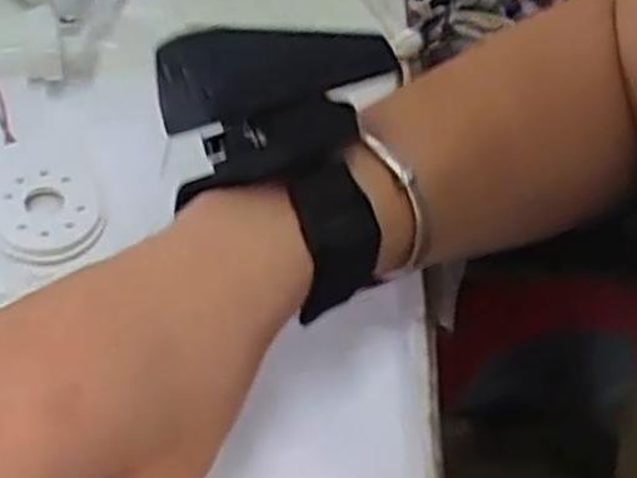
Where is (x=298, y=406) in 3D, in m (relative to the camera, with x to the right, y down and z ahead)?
(-0.007, 0.059, 0.315)

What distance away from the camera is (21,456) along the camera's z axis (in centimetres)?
22.1

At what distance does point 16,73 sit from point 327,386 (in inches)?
7.92

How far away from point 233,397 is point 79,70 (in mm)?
197

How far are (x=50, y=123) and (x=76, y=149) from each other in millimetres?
19

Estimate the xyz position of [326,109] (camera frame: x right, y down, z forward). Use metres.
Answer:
(0.002, -0.038, 0.262)

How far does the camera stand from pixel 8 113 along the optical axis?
37.9 cm

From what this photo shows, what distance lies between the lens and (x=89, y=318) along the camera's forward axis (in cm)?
23.6

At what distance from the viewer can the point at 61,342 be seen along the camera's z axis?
0.759 feet

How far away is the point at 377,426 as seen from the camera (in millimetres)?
316

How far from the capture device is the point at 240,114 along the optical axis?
247mm

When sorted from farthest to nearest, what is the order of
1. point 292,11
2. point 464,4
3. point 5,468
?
point 464,4
point 292,11
point 5,468

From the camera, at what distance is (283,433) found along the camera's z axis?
0.31m

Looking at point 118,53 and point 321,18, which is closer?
point 118,53

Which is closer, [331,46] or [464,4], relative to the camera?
[331,46]

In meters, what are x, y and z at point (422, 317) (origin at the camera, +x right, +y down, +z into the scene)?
(0.040, 0.030, 0.349)

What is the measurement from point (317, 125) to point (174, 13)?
205 millimetres

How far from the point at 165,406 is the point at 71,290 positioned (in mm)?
42

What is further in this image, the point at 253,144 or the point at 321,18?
the point at 321,18

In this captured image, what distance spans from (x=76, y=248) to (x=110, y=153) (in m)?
0.05

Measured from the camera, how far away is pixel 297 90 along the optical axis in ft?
0.84

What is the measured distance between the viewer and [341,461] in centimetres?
30.6

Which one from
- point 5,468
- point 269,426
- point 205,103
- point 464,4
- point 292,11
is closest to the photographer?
point 5,468
